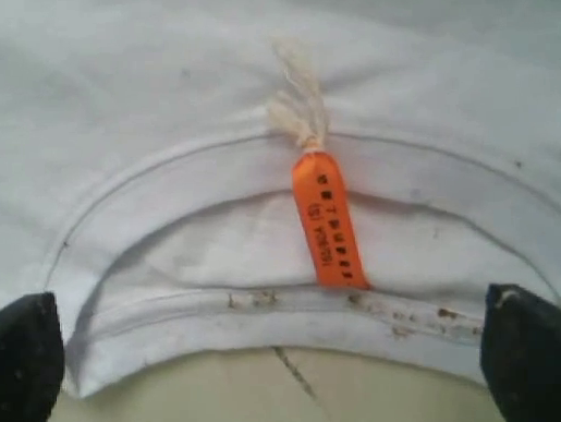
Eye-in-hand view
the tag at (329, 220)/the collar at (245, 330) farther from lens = the collar
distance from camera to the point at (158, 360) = 18.9 cm
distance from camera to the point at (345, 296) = 16.6 cm
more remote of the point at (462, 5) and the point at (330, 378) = the point at (330, 378)
